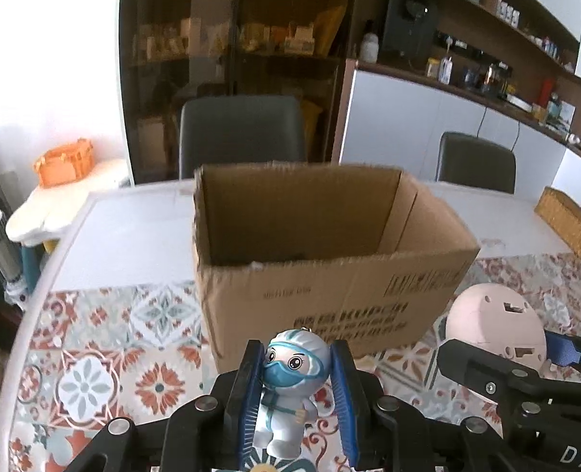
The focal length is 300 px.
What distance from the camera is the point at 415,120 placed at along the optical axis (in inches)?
41.41

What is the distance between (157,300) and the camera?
0.337 meters

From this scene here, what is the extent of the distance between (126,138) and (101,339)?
983 mm

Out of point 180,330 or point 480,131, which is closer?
point 180,330

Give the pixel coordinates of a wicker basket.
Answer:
(570, 229)

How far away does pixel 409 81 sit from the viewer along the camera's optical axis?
95.5 centimetres

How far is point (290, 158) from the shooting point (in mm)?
914

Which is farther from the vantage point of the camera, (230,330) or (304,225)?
(304,225)

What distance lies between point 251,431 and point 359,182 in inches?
11.66

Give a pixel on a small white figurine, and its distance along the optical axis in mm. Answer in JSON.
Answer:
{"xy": [290, 390], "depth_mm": 98}

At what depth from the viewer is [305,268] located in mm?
186

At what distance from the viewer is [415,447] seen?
5.4cm

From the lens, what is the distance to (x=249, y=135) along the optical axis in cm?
86.2

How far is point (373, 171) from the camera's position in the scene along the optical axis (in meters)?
0.324

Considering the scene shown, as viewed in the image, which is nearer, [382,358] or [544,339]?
[544,339]

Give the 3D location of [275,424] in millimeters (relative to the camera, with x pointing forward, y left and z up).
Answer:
(97, 6, -72)

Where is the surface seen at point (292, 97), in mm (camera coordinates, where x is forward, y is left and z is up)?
(876, -4, 447)

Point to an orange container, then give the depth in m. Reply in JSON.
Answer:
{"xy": [63, 167], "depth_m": 1.065}

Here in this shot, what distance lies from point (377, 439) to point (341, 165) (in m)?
0.284

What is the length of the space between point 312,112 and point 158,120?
636 millimetres

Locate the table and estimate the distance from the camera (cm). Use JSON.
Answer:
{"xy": [127, 255], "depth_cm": 39.8}

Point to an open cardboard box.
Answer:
(323, 255)
